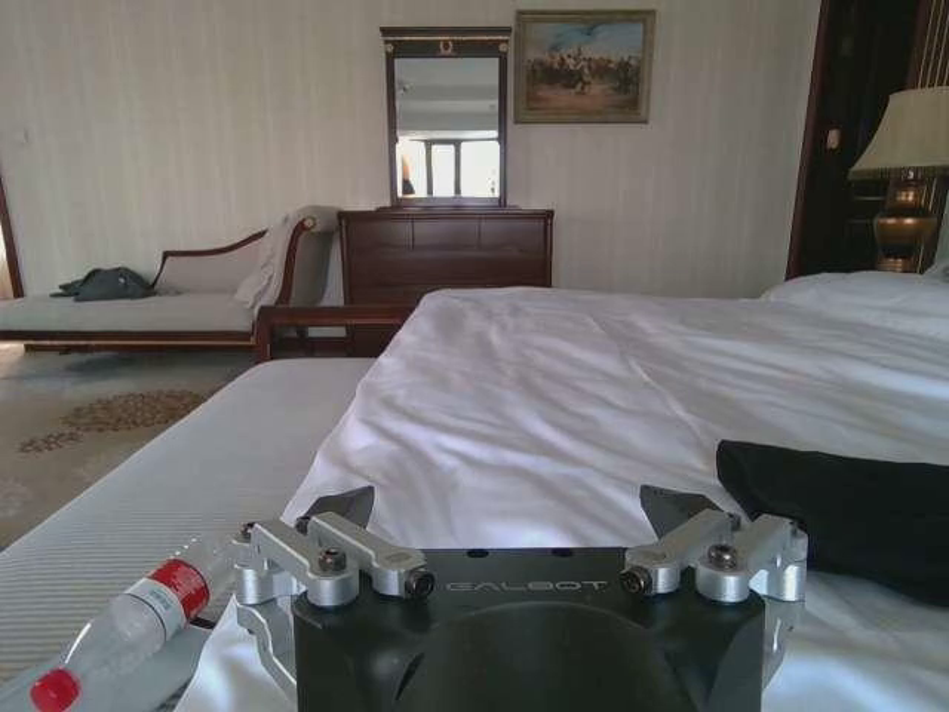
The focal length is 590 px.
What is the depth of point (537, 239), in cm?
317.7
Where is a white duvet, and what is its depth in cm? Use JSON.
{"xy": [515, 414], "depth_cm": 69.8}
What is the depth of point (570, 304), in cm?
147.3
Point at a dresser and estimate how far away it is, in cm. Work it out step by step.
Position in the image: (404, 252)
Edge pixels: (342, 257), (550, 251)
Span in the image = √((550 - 342)² + (257 - 251)²) = 208 px
Physical span ≈ 113.3 cm
Distance from the camera = focal length × physical span / span in the image = 590 × 113.3 / 208 = 321.4 cm
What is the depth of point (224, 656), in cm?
31.0
